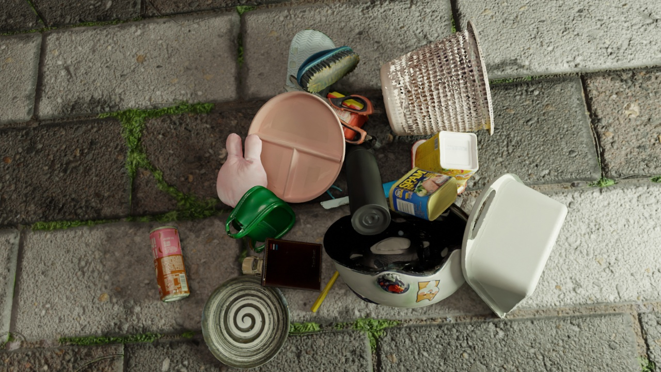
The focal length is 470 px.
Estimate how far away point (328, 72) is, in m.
0.94
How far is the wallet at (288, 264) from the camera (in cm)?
94.4
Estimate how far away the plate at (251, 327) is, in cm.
94.1
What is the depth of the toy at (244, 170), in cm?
99.4
